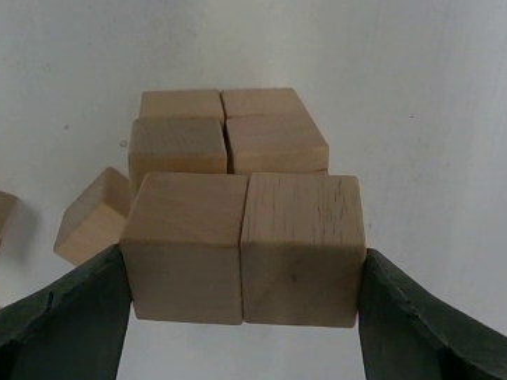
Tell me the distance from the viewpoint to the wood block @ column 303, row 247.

The depth is 13.2 cm.

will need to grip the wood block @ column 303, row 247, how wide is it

Somewhere near 3.0 cm.

